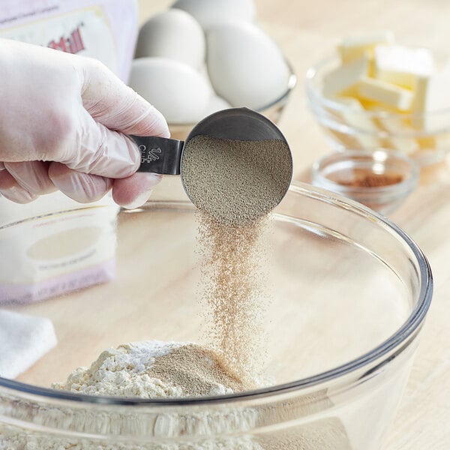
the butter cube located at column 402, row 64 real-world length = 3.6 cm
the butter cube located at column 402, row 64 observed depth = 71.3 cm
the white egg located at column 245, row 65 distance to camera = 66.9 cm
the black measuring scoop located at column 219, row 129 physical width = 4.2 cm
the white egg located at column 245, row 65 span across = 4.5 cm
distance between the white egg located at column 245, row 65 and the black measuring scoop located at column 219, row 129 = 18.5 cm
